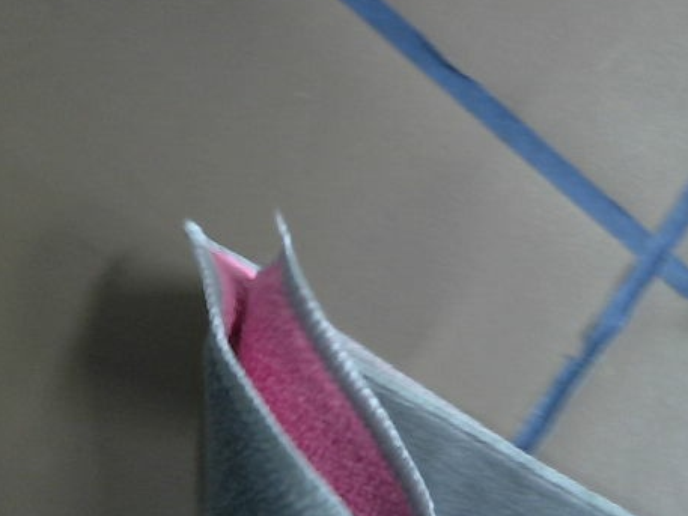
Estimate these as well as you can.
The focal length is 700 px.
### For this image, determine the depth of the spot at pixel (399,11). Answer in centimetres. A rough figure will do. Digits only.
23

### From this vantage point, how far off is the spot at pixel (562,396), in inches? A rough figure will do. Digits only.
9

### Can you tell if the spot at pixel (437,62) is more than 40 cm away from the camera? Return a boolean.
false

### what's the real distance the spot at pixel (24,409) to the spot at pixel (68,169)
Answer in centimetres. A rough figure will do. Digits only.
7

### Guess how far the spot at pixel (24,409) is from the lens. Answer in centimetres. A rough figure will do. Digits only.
20

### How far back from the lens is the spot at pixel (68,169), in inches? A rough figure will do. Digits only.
8

